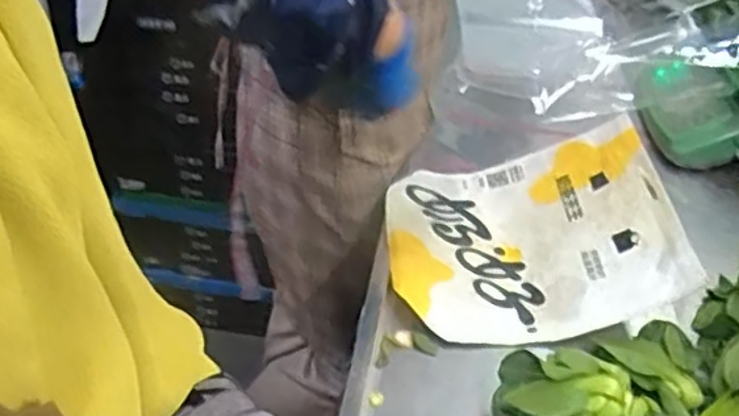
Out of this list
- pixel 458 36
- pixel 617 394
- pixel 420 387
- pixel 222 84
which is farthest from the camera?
pixel 458 36

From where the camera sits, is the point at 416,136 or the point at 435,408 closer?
the point at 435,408

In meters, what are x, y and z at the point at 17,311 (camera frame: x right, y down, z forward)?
(-0.099, 0.029, 0.213)

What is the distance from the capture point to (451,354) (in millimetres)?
733

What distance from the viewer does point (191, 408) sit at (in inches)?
14.88

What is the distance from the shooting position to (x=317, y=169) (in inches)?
34.05

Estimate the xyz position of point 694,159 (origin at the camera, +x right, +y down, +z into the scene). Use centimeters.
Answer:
(42.4, -6.3, 98.4)

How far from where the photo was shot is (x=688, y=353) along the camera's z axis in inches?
28.89

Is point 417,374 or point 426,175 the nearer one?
point 417,374

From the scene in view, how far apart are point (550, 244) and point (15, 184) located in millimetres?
682

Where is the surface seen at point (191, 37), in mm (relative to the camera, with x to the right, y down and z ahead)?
(-306, -292, 1296)

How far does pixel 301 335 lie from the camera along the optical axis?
46.10 inches

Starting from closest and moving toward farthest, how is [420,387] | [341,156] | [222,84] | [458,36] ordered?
1. [420,387]
2. [341,156]
3. [222,84]
4. [458,36]

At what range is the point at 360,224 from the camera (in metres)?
0.909

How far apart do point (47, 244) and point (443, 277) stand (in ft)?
1.935

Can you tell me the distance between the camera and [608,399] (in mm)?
630

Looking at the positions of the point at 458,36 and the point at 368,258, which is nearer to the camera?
the point at 368,258

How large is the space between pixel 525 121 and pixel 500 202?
0.210 m

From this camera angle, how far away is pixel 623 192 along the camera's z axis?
818 millimetres

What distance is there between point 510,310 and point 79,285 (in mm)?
592

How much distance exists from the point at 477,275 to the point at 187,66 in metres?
0.785

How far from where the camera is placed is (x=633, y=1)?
1.190m

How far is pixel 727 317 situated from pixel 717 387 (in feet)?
0.239
